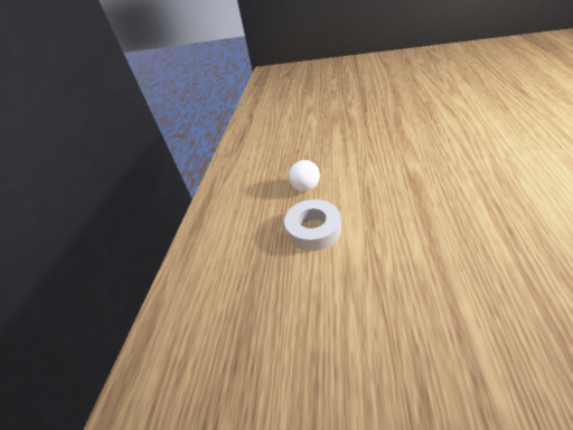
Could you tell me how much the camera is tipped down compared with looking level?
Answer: Roughly 43°
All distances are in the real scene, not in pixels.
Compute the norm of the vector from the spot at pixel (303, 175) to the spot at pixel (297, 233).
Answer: Roughly 0.087 meters
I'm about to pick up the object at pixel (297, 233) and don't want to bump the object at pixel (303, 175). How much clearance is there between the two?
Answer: Roughly 0.028 meters
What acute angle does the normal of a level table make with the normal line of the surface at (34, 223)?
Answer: Roughly 90°
